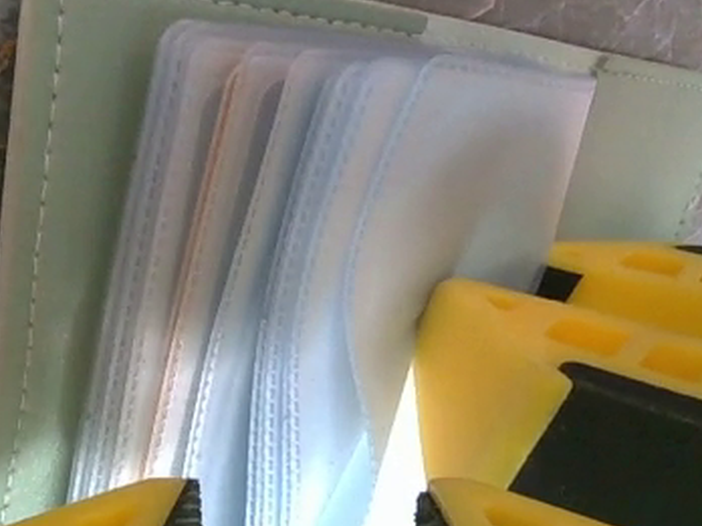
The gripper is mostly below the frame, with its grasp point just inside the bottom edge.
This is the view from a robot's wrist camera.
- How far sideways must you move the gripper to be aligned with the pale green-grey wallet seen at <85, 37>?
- 2.5 cm left
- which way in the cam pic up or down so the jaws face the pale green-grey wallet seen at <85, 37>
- up
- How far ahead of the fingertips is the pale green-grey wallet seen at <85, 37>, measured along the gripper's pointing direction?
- 1.9 cm
